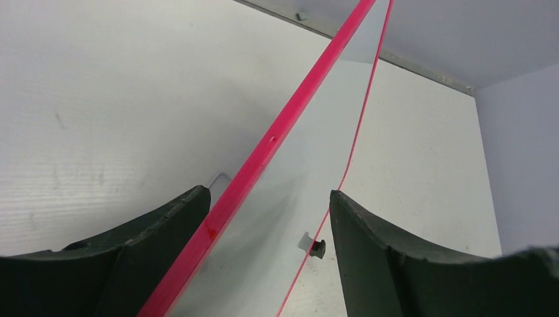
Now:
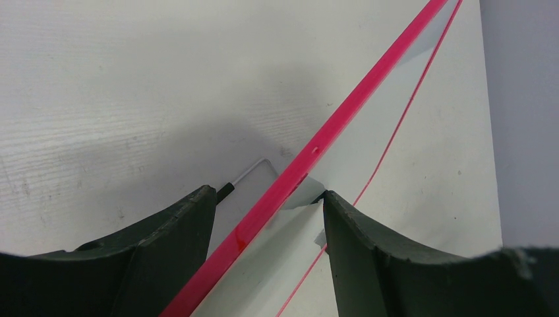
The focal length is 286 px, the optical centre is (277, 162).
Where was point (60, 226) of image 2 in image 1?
[117, 218]
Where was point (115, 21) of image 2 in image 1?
[196, 65]
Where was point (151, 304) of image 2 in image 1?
on the gripper
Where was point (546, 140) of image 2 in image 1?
[548, 227]
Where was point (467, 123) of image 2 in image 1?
[471, 202]
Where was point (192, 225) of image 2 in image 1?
on the gripper
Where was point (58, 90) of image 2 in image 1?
[145, 106]
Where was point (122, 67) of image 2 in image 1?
[195, 98]
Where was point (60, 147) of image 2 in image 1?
[135, 150]
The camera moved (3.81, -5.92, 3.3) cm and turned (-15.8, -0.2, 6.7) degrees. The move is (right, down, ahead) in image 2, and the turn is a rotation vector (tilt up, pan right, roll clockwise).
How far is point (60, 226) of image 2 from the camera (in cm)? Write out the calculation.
In image 1: (117, 218)
Lens distortion: small
Corrected for the turn = (117, 218) rotated by (15.8, 0.2, -6.7) degrees = (125, 156)
Disparity in y = 156 - 226 = -70 px
Pixels from centre = 156 - 162 = -6 px
Depth = (focal length · move down - pixels from centre · move ahead) / disparity = (286 · (-5.92) - (-6) · 3.3) / (-70) = (-1693.12 - (-19.8)) / (-70) = -1673.32 / (-70) = 23.9 cm
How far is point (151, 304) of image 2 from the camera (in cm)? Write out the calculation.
In image 1: it moves with the camera, so can't triangulate
Estimated depth ≈ 8.0 cm
